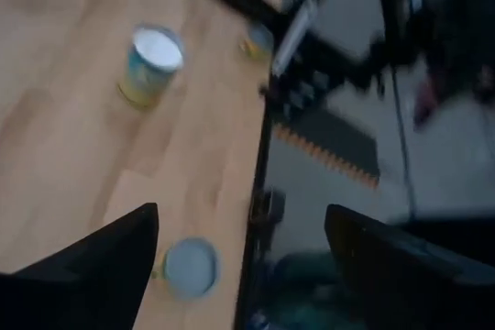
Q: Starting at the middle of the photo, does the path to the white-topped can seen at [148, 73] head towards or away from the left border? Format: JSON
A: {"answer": "towards"}
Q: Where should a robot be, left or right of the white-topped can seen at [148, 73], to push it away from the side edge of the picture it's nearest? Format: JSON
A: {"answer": "left"}
